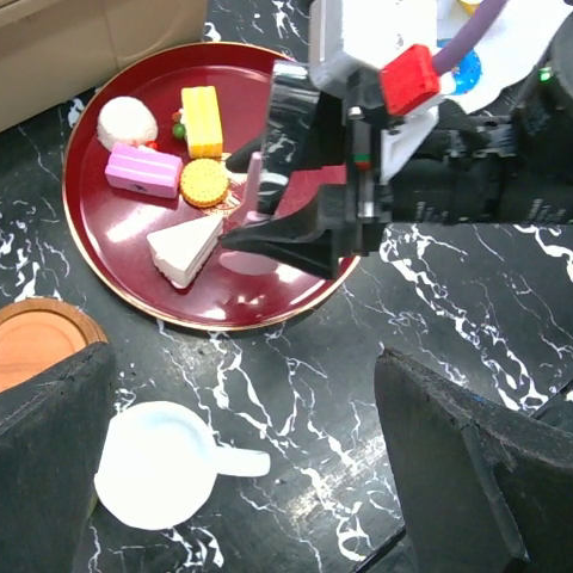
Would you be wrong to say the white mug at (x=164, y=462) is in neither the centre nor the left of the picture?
Yes

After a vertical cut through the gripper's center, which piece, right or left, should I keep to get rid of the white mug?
Right

